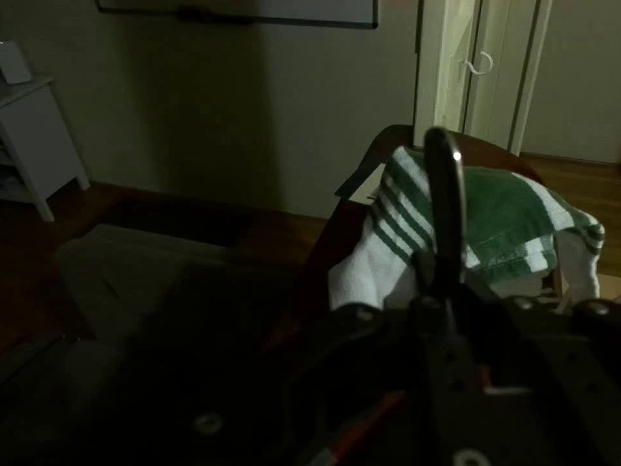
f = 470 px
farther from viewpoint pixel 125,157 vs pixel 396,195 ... pixel 125,157
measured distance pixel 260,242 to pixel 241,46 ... 2.6 ft
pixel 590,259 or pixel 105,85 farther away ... pixel 105,85
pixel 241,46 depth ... 6.1 ft
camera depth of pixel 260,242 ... 7.0 ft
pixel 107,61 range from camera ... 7.0 ft
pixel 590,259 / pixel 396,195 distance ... 0.5 ft
